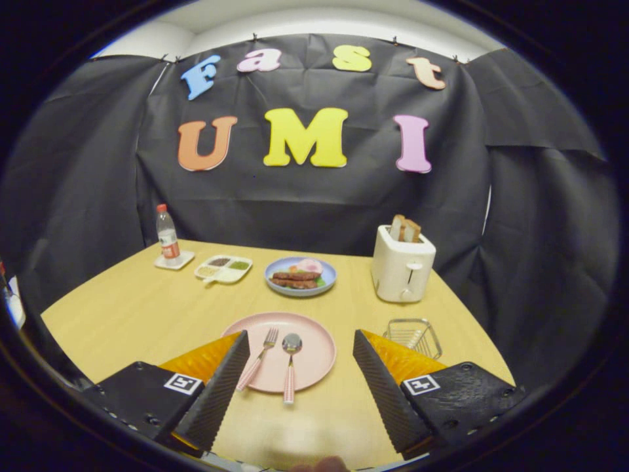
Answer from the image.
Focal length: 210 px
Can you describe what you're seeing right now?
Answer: I see a light wooden table set with plates, cutlery, food, a bottle, a white toaster and a wire basket, in front of a black curtain with colourful letters on it, with my gripper's two fingers in the foreground.
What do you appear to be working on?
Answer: It looks like a meal is being prepared or the table is being set.
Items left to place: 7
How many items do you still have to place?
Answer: I have 7 items left to place.
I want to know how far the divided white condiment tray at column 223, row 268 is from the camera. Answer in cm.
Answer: about 56.9 centimeters
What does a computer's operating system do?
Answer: It manages the computer's hardware and lets other programs run on it.
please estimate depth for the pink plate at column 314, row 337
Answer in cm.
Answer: about 35.1 centimeters
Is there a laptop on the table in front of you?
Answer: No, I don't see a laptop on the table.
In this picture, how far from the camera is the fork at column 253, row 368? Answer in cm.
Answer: about 25.1 centimeters
